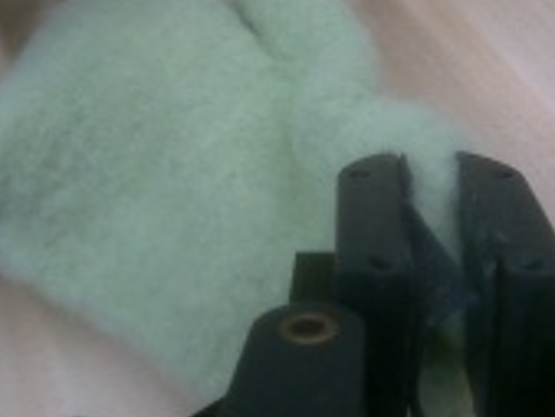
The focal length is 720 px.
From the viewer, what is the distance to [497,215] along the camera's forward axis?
8.3 centimetres

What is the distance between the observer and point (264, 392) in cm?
6.2

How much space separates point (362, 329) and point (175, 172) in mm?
70

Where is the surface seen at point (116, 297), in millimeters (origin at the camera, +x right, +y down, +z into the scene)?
(-26, 14, 121)

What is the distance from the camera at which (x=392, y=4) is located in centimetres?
15.8

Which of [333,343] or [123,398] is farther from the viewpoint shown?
[123,398]

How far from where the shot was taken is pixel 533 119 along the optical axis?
0.460 feet

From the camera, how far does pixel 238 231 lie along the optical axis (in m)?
0.108

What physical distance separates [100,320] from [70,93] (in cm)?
3.8

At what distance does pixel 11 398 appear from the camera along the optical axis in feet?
0.508

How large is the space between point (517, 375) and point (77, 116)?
84mm

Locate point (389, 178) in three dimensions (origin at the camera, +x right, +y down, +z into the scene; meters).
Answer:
(0.015, -0.004, 0.091)

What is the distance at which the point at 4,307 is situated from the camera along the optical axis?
0.532ft

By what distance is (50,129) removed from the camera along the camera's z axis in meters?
0.117

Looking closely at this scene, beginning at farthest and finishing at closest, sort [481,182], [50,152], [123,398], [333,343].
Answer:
[123,398], [50,152], [481,182], [333,343]

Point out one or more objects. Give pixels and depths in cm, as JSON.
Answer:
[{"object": "green fabric", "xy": [188, 165], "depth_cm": 12.1}]

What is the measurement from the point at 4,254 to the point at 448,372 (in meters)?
0.086

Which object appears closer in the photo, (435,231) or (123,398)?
(435,231)
